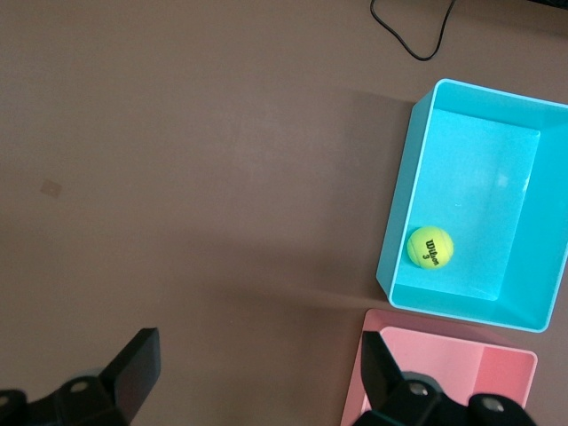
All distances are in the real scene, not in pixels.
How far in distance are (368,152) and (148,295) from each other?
1.427 ft

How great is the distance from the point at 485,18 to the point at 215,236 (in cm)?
56.0

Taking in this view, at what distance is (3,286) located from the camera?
56.3cm

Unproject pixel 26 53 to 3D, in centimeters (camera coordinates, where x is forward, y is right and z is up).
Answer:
(53.2, -40.6, 25.1)

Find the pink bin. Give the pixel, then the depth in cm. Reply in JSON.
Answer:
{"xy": [355, 390], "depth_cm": 55.3}

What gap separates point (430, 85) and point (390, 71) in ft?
0.232

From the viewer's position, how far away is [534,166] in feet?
1.842

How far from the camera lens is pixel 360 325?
58.5 cm

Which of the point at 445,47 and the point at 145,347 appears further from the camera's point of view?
the point at 445,47

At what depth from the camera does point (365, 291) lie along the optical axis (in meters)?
0.580

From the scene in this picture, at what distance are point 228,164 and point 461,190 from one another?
388 millimetres

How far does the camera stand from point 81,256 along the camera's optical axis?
562 millimetres

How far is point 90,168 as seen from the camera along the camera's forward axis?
55.0 cm

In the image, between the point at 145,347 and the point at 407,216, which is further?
the point at 407,216

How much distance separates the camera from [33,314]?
1.867 feet

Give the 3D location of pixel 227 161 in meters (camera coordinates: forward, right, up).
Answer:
(0.555, -0.094, 0.086)

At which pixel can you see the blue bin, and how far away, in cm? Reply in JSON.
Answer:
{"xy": [398, 240], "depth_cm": 48.7}

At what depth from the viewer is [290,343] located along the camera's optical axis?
0.585 meters
